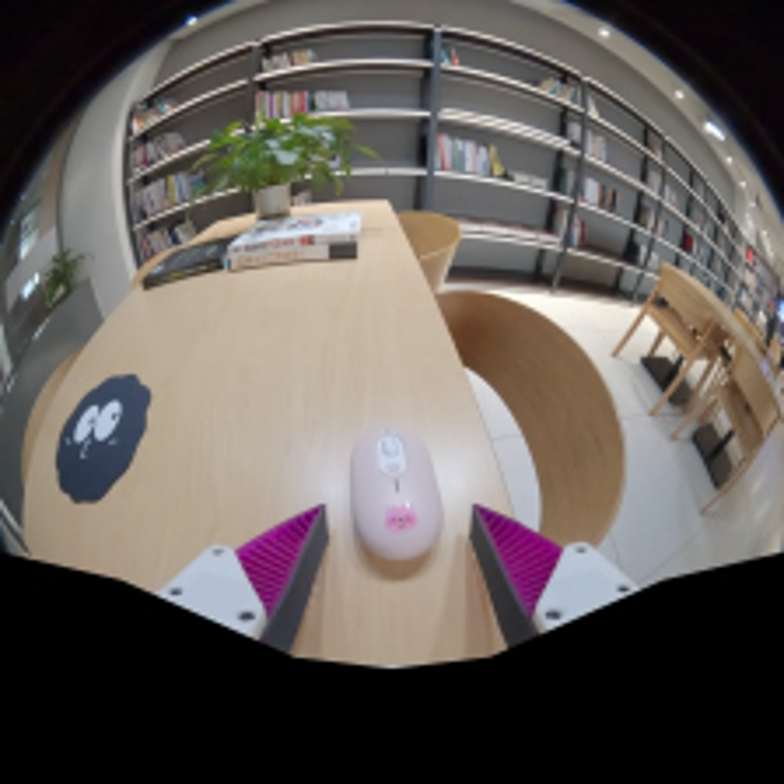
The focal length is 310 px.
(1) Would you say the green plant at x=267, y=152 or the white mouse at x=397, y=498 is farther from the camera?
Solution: green plant
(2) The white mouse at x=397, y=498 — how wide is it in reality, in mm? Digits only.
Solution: 55
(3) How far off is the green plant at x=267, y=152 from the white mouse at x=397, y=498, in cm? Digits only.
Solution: 72
